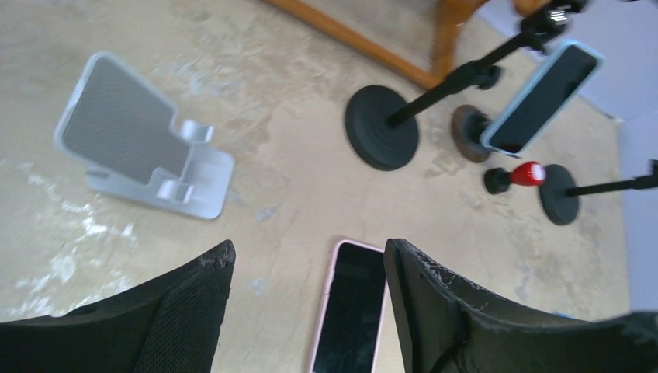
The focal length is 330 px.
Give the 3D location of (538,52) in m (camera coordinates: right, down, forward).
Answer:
(0.156, -0.104, 0.251)

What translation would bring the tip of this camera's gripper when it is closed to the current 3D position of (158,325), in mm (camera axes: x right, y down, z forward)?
(-35, 9, -67)

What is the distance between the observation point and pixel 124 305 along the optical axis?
3.06 inches

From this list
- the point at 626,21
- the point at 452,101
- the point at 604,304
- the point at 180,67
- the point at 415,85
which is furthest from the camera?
the point at 604,304

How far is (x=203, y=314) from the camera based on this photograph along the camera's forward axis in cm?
11.0

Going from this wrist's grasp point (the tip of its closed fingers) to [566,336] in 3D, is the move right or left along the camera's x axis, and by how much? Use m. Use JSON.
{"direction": "right", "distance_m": 0.039}

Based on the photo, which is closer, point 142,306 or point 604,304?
point 142,306

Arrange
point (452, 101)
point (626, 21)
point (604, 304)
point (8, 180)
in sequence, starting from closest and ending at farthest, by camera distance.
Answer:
point (8, 180), point (452, 101), point (626, 21), point (604, 304)

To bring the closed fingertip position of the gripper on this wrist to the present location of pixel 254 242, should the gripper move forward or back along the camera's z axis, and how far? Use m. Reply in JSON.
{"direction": "forward", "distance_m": 0.182}

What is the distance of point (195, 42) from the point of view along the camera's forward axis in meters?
0.336

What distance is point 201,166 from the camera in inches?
12.19

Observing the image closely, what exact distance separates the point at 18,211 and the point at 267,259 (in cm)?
19.8

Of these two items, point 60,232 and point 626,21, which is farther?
point 626,21

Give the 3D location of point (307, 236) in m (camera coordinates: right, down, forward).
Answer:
(-0.028, 0.050, 0.358)

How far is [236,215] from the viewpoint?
32.5 centimetres

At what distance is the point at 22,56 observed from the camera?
266mm

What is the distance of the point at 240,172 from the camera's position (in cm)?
33.5

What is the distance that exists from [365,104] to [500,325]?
0.368 m

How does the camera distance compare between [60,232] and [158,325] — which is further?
[60,232]

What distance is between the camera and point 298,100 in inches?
15.01

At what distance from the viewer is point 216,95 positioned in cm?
33.6

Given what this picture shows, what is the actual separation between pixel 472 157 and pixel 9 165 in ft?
1.716

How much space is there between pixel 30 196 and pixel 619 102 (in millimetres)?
1067

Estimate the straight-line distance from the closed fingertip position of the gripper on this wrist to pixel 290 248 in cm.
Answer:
20.5

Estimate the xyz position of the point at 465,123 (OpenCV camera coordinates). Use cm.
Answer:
(20.0, -10.1, 50.3)

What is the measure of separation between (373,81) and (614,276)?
642 millimetres
